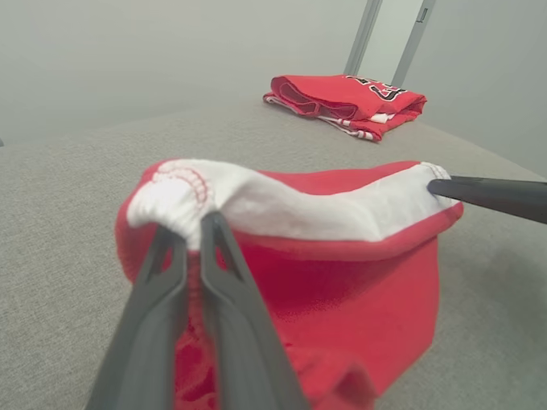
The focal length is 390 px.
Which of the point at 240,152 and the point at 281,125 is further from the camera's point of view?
the point at 281,125

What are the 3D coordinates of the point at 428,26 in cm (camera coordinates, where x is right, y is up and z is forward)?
(40.1, 46.9, 109.3)

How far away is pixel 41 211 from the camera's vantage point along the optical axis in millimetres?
273

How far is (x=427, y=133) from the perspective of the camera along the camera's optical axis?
61.2cm

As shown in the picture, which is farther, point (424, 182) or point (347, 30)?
point (347, 30)

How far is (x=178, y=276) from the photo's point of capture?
3.05 inches

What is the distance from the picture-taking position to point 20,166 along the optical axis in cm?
32.1

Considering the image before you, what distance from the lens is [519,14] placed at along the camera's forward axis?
0.963 metres

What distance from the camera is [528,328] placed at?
0.318 meters

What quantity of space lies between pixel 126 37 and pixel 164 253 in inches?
27.55

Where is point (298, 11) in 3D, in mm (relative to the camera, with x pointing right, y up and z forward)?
(59, 455, 935)

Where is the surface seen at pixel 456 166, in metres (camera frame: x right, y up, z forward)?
(0.216, 0.046, 0.514)

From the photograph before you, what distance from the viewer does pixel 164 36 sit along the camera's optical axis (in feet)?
2.360

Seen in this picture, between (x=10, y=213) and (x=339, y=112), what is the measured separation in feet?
1.338

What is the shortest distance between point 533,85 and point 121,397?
1160 mm

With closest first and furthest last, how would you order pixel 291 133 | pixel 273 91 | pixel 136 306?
pixel 136 306
pixel 291 133
pixel 273 91

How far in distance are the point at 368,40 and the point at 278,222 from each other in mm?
1213

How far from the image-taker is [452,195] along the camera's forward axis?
0.989 feet

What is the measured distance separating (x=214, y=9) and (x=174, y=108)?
0.215m

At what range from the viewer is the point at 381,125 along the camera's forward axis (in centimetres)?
54.2

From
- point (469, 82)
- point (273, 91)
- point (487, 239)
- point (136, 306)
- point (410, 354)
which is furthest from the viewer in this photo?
point (469, 82)

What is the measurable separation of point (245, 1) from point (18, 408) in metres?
0.830

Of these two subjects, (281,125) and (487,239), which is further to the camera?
(281,125)
